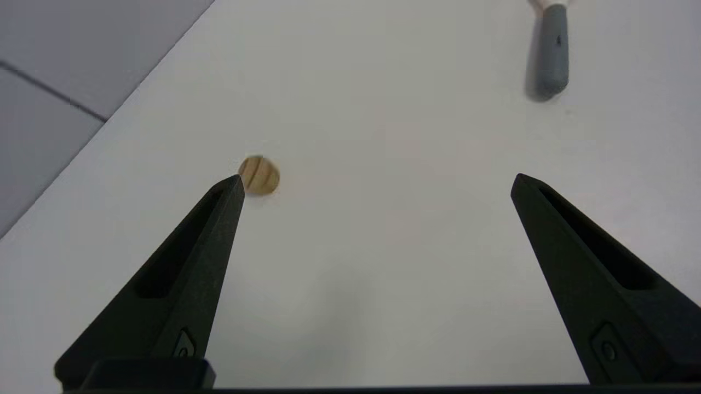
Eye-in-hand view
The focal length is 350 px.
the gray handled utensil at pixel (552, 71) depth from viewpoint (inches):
11.6
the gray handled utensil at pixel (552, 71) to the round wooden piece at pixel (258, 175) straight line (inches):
10.5
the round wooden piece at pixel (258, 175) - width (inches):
1.4
